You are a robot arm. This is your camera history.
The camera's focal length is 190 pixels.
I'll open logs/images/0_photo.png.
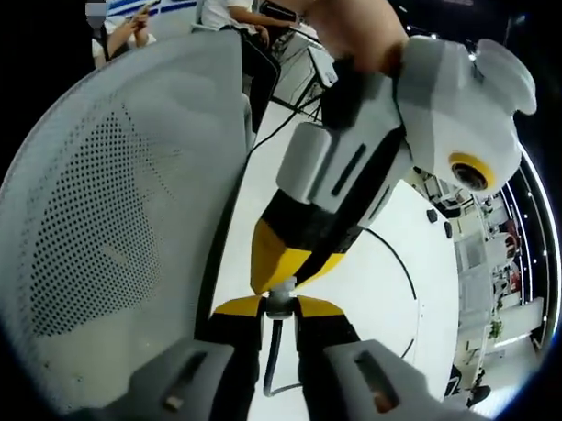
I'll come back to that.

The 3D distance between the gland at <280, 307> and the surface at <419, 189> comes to 328.1cm.
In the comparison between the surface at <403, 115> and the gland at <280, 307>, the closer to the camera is the surface at <403, 115>.
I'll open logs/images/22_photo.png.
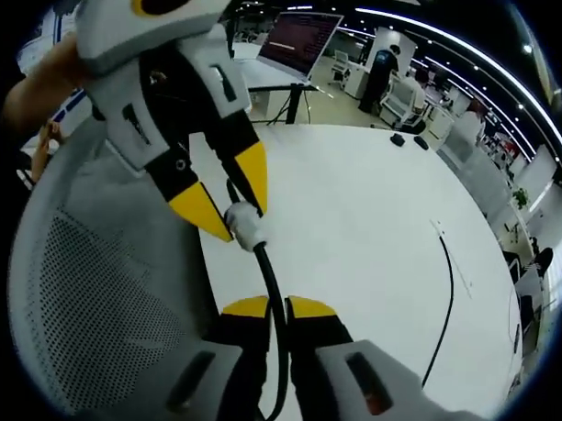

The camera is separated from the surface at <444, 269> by 34.0cm.
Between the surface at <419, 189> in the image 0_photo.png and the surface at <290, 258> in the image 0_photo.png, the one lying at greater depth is the surface at <419, 189> in the image 0_photo.png.
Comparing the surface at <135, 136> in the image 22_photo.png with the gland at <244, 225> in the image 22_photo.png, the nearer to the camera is the surface at <135, 136> in the image 22_photo.png.
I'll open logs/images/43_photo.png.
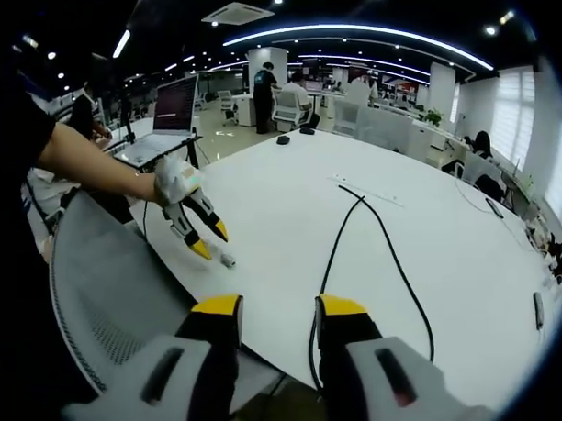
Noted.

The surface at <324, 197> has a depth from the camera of 57.3cm.
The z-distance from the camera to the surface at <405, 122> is 107.5cm.
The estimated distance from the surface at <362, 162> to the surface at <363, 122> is 67.5cm.
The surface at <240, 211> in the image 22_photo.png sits 11.4cm from the camera.
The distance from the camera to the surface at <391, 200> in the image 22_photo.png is 44.4cm.
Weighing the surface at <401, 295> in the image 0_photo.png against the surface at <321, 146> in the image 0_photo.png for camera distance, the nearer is the surface at <321, 146> in the image 0_photo.png.
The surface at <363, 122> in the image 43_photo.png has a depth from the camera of 125.2cm.
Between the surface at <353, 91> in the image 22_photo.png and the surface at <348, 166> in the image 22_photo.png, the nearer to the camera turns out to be the surface at <348, 166> in the image 22_photo.png.
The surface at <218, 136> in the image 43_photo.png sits 351.1cm from the camera.
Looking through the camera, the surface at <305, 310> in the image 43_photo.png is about 30.1cm away.
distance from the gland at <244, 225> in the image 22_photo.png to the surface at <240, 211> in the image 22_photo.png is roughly 0.9cm
